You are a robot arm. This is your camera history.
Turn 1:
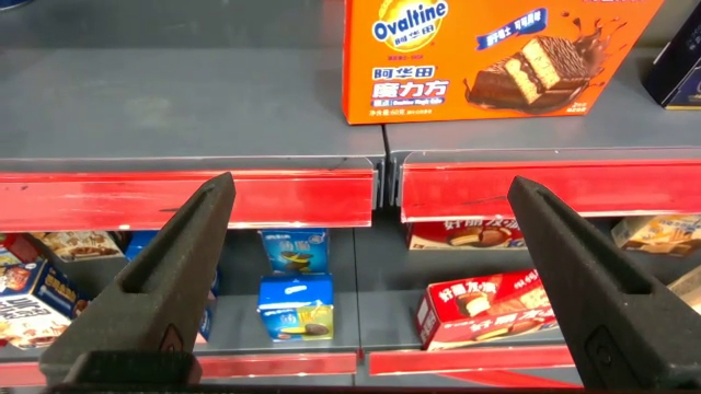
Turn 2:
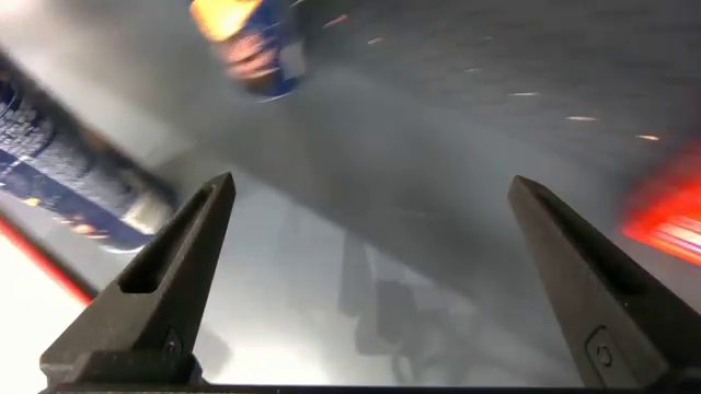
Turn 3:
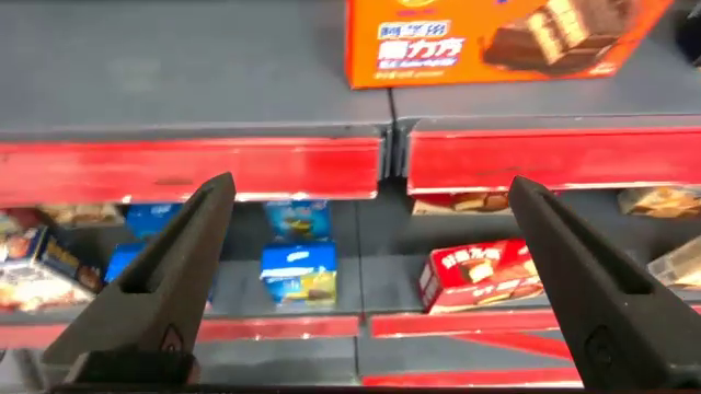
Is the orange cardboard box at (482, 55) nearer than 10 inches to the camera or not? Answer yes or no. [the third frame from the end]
yes
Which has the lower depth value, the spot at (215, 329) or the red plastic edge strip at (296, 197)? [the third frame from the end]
The red plastic edge strip at (296, 197) is in front.
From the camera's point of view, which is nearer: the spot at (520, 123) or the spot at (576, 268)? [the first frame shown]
The spot at (576, 268) is nearer.
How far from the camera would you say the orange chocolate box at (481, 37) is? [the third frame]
7.9 inches or so.
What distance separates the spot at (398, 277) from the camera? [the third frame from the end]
24.0 inches from the camera.
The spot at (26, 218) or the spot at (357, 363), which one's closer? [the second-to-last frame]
the spot at (357, 363)
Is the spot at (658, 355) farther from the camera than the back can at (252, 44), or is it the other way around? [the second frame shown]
The back can at (252, 44) is the farther one.
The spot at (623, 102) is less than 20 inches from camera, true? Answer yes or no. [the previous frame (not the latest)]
yes
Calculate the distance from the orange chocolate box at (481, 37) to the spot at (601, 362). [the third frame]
Just about 7.0 inches.
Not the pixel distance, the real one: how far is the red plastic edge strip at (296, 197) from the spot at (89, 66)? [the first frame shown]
Just about 8.5 inches.
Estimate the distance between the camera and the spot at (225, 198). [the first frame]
Depth: 4.5 inches.
